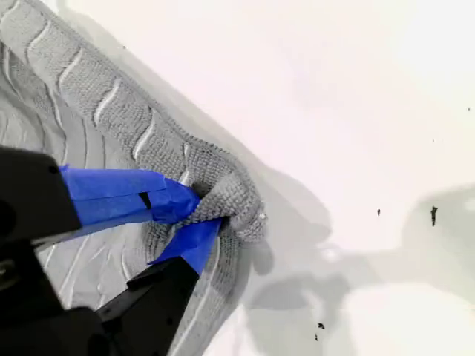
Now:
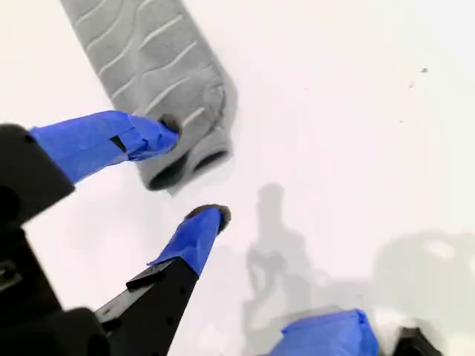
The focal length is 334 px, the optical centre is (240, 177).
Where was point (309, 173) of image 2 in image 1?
out of view
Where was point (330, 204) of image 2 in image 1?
out of view
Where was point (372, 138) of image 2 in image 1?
out of view
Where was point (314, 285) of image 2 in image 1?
out of view
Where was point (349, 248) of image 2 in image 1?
out of view
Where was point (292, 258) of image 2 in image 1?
out of view
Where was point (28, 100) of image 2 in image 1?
out of view
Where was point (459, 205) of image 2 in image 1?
out of view
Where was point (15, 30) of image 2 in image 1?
out of view
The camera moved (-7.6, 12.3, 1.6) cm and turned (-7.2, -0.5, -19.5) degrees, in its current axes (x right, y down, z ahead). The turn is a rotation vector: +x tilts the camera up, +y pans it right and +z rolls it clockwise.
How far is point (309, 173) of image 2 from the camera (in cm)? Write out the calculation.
Match in image 1: out of view, so can't triangulate
Estimated depth ≈ 22.0 cm
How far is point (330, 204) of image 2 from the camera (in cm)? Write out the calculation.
Match in image 1: out of view, so can't triangulate
Estimated depth ≈ 21.4 cm
